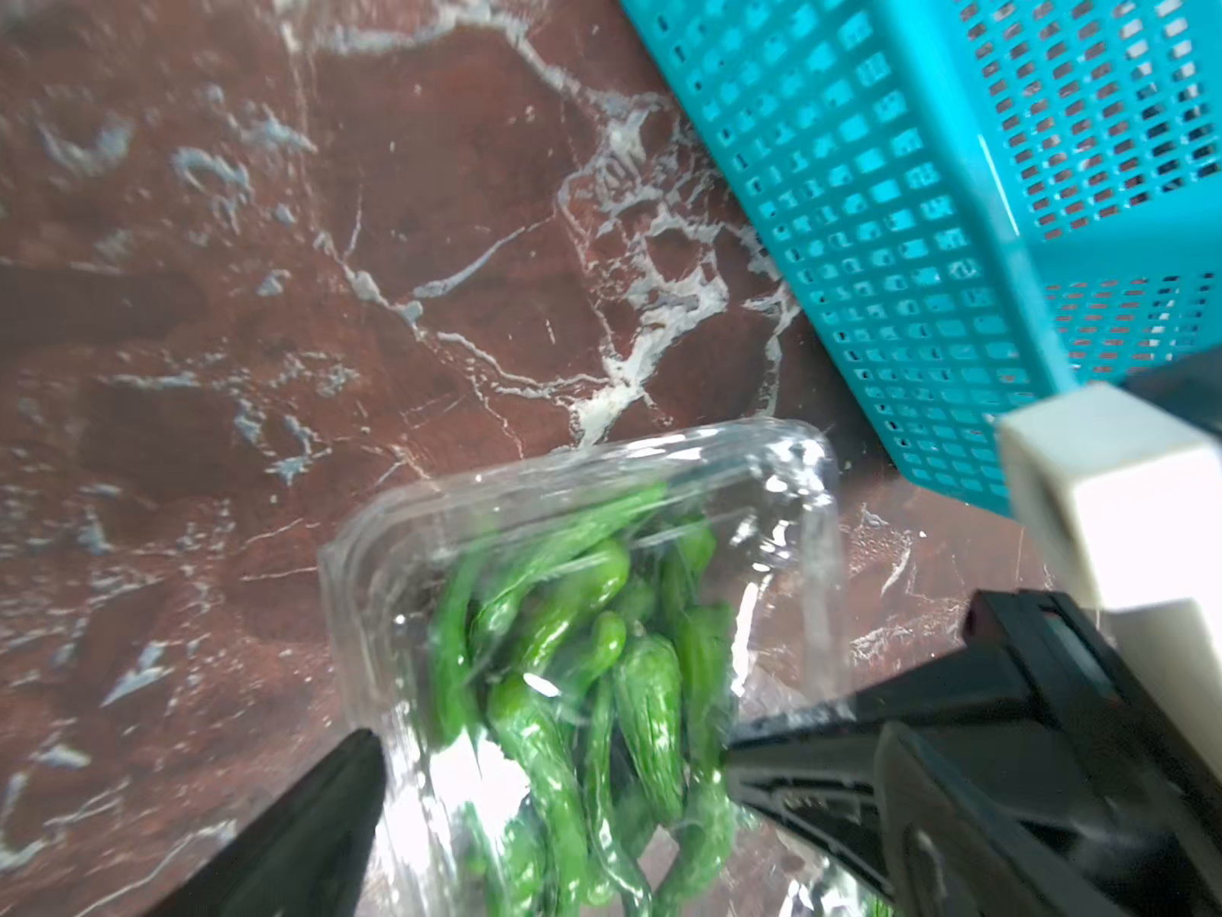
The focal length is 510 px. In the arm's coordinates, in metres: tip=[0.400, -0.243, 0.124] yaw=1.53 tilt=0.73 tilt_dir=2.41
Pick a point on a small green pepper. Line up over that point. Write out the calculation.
Small green pepper: at (585, 590)
Where the gripper would land: (518, 654)
Offset right in the picture ≈ 0.020 m
Offset up in the picture ≈ 0.016 m
Picture right, in the arm's axes = (cos(yaw), sin(yaw)) = (cos(1.53), sin(1.53)) = (0.041, 0.999)
Picture up, in the arm's axes = (-sin(yaw), cos(yaw)) = (-0.999, 0.041)
Move = offset right × picture right + offset up × picture up = 0.020 × (0.041, 0.999) + 0.016 × (-0.999, 0.041) = (-0.015, 0.021) m
New position = tip + move = (0.400, -0.243) + (-0.015, 0.021) = (0.385, -0.222) m
Length of the move = √((-0.015)² + 0.021²) = 0.026 m
Already lined up (within 0.02 m)? 0.026 ≥ 0.02, so no
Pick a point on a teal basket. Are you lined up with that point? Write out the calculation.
Teal basket: at (942, 240)
Where the gripper would land: (518, 654)
Offset right in the picture ≈ 0.118 m
Offset up in the picture ≈ 0.119 m
Picture right, in the arm's axes = (cos(yaw), sin(yaw)) = (cos(1.53), sin(1.53)) = (0.041, 0.999)
Picture up, in the arm's axes = (-sin(yaw), cos(yaw)) = (-0.999, 0.041)
Move = offset right × picture right + offset up × picture up = 0.118 × (0.041, 0.999) + 0.119 × (-0.999, 0.041) = (-0.114, 0.123) m
New position = tip + move = (0.400, -0.243) + (-0.114, 0.123) = (0.286, -0.120) m
Length of the move = √((-0.114)² + 0.123²) = 0.168 m
Lined up (within 0.02 m)? 0.168 ≥ 0.02, so no
